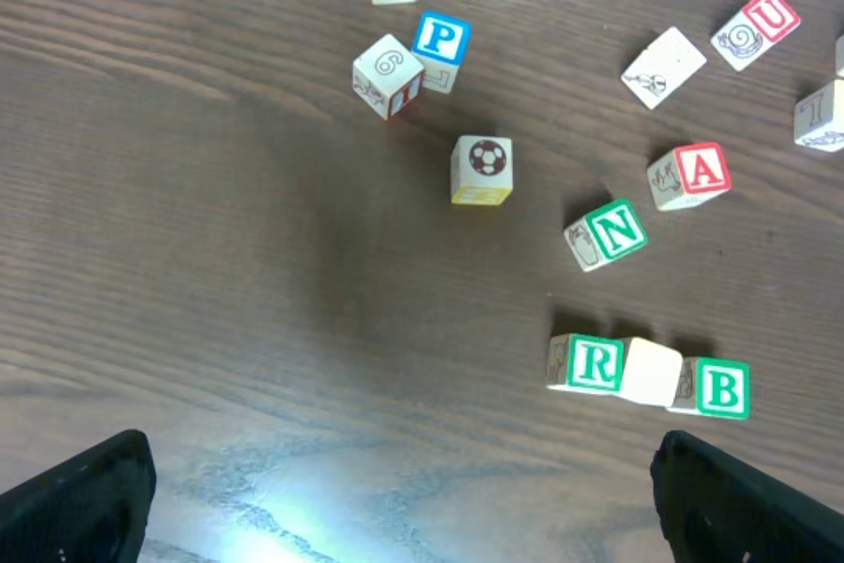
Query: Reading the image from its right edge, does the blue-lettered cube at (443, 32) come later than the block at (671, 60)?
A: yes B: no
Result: A
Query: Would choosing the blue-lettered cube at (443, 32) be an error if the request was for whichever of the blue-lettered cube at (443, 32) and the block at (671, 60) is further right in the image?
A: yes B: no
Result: A
